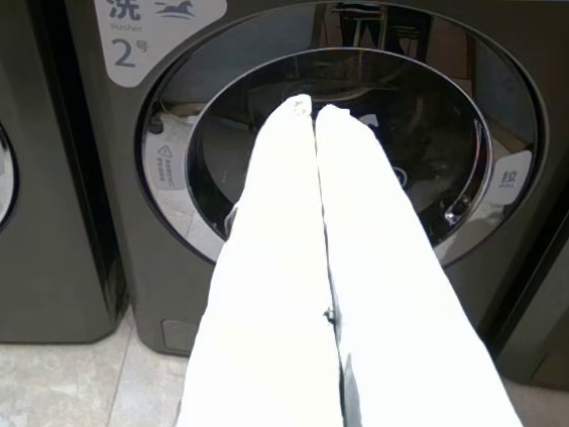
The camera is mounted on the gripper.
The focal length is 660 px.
[request] Along the viewing direction, how far away is point column 253, row 61 in centimeters?
[reply] 77.1
[request] how far between point column 9, row 248 and point column 560, row 302
Answer in centimeters.
[reply] 91.2
[request] Estimate the camera's range to point column 9, row 248. Answer in centimeters.
[reply] 108.6
[request] Point column 25, row 77 from point column 446, row 209, distance in centimeters?
[reply] 60.6
[request] So how far is point column 554, row 13 from point column 253, row 61 in centimeters?
[reply] 33.2
[request] How far is point column 373, row 60 from where the picture was taken in centimeters?
[reply] 77.4
